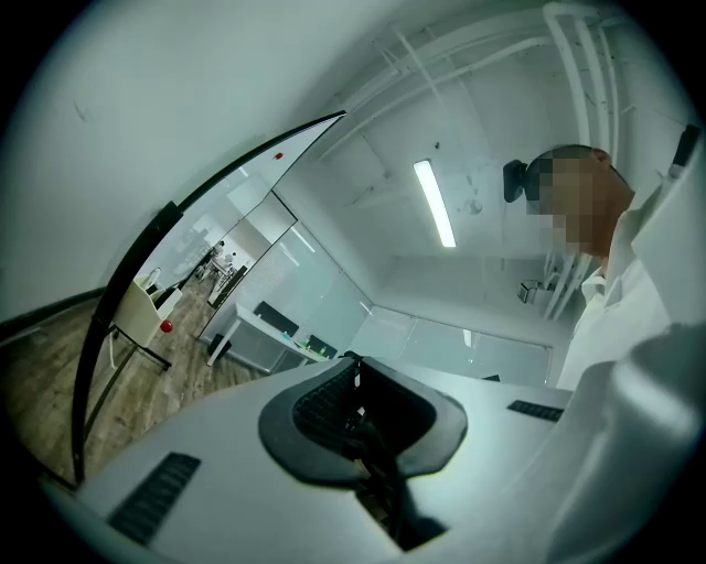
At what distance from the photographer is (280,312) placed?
260.1 cm

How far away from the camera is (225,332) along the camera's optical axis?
2.03m

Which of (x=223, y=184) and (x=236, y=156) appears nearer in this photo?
(x=223, y=184)

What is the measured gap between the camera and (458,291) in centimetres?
297.3

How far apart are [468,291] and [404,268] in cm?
163.7

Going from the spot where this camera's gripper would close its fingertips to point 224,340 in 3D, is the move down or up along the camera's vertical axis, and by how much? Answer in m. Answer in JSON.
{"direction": "down", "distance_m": 0.683}

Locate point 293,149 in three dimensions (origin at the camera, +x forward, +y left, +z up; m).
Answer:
(0.501, 0.221, 0.473)

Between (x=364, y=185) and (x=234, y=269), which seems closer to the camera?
(x=234, y=269)

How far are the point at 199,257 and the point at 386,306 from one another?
342.5 centimetres

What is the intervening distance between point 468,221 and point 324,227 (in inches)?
98.68

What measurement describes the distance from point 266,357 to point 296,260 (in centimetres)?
170.7

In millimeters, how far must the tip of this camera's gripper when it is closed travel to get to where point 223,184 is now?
467

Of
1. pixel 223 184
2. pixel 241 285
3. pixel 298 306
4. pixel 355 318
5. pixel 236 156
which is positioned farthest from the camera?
pixel 355 318

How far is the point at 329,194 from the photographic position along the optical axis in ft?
9.83

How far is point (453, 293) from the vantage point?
3.00 m

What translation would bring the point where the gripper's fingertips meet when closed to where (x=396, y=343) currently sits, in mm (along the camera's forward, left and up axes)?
(2950, -811, -1214)

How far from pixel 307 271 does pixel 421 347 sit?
2.47 metres

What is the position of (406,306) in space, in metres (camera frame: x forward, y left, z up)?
(3.424, -1.107, -0.612)

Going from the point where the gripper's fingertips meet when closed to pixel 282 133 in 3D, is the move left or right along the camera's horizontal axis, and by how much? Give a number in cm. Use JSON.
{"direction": "left", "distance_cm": 19.0}

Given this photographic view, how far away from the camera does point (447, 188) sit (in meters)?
2.13

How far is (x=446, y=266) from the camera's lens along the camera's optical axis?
344.8 centimetres

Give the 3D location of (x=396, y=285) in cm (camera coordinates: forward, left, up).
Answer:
(389.6, -100.6, -18.6)

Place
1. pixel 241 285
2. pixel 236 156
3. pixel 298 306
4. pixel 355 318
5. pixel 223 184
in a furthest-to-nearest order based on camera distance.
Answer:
pixel 355 318
pixel 298 306
pixel 241 285
pixel 236 156
pixel 223 184

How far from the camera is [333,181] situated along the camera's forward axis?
9.888 feet

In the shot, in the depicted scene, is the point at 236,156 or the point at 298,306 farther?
the point at 298,306

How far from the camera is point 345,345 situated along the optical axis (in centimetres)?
350.7

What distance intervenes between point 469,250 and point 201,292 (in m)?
5.53
